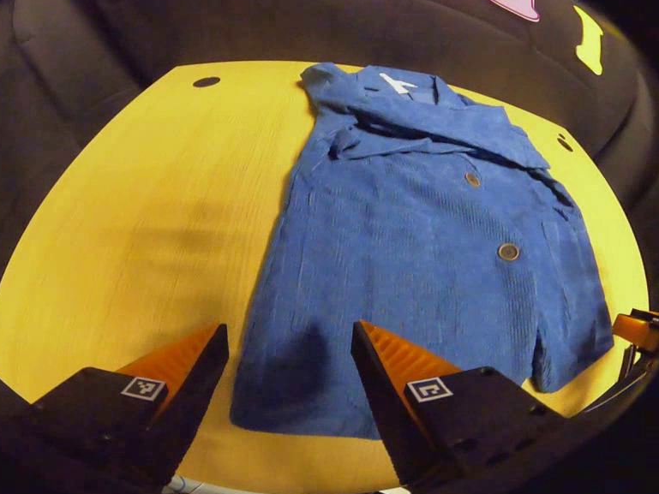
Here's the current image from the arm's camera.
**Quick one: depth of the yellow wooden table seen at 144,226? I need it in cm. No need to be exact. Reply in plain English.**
Measured from the camera, the yellow wooden table seen at 144,226 is 21 cm away.

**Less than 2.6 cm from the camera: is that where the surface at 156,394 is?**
No.

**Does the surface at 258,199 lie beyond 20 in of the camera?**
No.

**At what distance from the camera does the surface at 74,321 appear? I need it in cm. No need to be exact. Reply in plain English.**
From the viewpoint of this photo, the surface at 74,321 is 15 cm away.

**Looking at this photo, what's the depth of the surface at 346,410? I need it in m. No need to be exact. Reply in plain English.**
The surface at 346,410 lies at roughly 0.15 m from the camera.

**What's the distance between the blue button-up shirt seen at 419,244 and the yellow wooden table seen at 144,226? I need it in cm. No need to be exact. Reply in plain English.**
Going straight from the blue button-up shirt seen at 419,244 to the yellow wooden table seen at 144,226 covers 25 cm.

